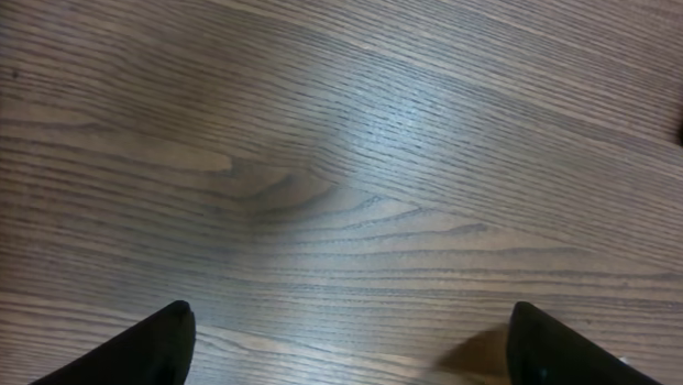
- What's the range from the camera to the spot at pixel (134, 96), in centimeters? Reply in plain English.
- The spot at pixel (134, 96) lies at roughly 21.8 centimeters from the camera.
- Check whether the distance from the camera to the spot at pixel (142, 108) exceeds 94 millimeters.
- Yes.
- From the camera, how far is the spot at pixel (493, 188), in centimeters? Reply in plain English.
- The distance from the camera to the spot at pixel (493, 188) is 26.0 centimeters.
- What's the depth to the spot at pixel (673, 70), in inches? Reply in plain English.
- The camera sees the spot at pixel (673, 70) at a depth of 10.1 inches.
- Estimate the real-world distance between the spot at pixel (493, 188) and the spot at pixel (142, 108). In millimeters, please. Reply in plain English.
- The vector from the spot at pixel (493, 188) to the spot at pixel (142, 108) has a length of 242 millimeters.
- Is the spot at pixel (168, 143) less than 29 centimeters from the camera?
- Yes.
